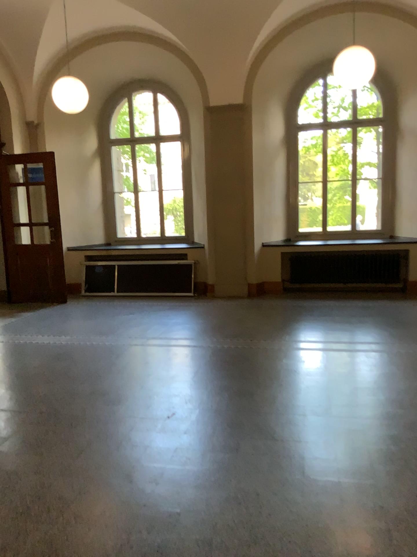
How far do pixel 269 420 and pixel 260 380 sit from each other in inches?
30.6

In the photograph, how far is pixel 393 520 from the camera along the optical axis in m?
2.21

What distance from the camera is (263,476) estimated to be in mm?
2600

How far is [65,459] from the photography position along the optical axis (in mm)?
2871

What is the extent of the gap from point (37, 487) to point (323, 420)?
1.92 metres

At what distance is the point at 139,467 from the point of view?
108 inches

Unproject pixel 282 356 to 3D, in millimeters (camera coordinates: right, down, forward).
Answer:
(760, 857, 4680)

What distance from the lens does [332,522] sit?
2.20 metres

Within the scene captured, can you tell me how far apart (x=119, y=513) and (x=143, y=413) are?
119 cm

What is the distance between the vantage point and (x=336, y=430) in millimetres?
3107

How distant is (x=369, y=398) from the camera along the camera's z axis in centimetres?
362

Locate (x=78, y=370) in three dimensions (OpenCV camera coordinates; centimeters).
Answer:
(-127, 95, 451)

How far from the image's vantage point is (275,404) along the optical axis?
3.56 m

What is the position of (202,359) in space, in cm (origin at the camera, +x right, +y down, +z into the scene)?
(-6, 89, 473)

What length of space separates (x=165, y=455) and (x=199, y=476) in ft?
1.11

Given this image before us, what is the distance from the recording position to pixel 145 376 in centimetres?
428
